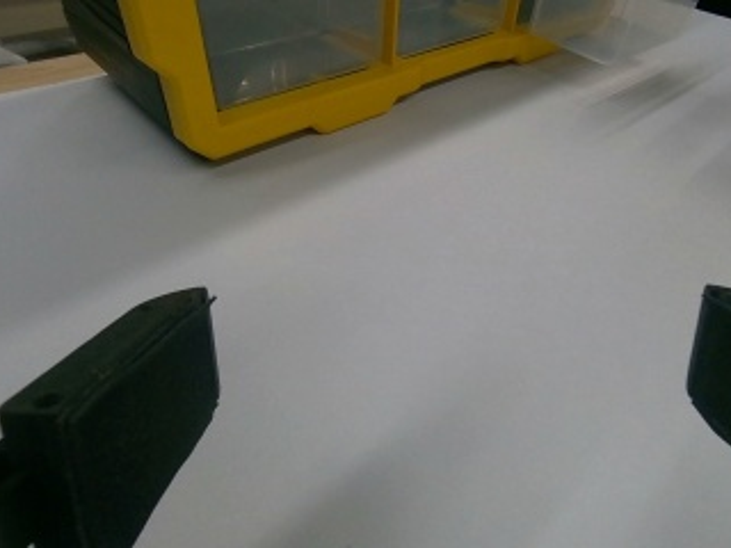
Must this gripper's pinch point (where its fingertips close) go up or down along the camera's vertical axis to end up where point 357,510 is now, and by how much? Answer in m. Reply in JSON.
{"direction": "down", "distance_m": 0.059}

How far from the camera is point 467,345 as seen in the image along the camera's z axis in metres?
0.181

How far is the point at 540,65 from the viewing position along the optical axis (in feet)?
1.248

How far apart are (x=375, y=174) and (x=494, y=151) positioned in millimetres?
75

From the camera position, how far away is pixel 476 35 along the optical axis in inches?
13.68

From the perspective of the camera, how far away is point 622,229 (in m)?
0.234

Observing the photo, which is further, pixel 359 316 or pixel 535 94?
pixel 535 94

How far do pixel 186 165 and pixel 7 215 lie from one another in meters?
0.080

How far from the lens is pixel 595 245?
225 mm

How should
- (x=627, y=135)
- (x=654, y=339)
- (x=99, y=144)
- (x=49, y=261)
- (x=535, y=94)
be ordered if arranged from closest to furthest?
1. (x=654, y=339)
2. (x=49, y=261)
3. (x=99, y=144)
4. (x=627, y=135)
5. (x=535, y=94)

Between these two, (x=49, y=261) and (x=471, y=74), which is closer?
(x=49, y=261)

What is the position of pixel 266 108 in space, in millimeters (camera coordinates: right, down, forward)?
(-50, -85, 258)

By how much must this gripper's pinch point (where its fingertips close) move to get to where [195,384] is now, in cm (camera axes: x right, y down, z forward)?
(-4.5, 1.0, -3.1)

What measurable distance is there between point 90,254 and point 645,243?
248 millimetres

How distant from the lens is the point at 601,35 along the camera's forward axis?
1.040ft

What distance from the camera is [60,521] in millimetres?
59

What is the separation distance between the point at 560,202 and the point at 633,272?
0.055 metres

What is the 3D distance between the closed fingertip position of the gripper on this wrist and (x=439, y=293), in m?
0.090

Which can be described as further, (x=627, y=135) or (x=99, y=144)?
(x=627, y=135)

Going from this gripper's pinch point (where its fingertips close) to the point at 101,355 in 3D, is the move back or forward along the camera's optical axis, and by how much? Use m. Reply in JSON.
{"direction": "back", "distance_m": 0.044}

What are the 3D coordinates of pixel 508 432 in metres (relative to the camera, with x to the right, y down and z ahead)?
(0.046, 0.051, 0.156)

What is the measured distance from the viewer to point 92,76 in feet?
1.099

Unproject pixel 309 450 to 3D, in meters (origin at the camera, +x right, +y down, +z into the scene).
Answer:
(-0.017, 0.054, 0.152)

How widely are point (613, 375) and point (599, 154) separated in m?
0.165

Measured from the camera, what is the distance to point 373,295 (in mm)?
199

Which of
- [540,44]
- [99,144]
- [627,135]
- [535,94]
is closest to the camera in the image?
[99,144]

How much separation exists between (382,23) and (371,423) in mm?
233
